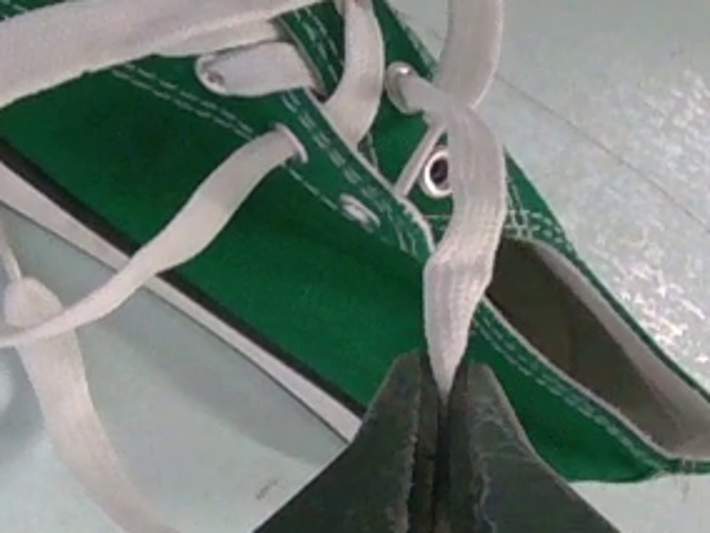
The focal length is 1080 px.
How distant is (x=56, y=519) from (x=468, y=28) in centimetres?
13.5

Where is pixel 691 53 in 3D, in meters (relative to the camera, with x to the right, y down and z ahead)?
(0.105, -0.066, 0.325)

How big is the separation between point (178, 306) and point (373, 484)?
149 mm

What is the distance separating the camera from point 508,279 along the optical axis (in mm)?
224

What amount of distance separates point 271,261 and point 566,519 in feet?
0.447

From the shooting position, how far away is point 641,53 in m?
0.314

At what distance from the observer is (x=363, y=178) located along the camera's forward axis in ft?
0.625

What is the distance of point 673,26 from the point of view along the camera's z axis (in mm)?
319

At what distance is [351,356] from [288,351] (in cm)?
1.3

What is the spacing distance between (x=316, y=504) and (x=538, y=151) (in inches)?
8.49

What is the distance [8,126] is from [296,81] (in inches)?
2.12

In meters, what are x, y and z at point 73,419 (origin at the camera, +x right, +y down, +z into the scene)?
(-0.058, 0.032, 0.232)

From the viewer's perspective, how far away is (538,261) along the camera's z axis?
0.223 metres

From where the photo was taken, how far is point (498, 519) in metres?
0.088

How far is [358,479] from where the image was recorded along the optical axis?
0.100 meters

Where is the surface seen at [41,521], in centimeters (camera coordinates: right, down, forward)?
(-6.5, 5.4, 23.5)

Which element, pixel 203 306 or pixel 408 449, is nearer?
pixel 408 449

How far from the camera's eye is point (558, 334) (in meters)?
0.230

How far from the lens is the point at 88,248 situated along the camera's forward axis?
23.0 centimetres
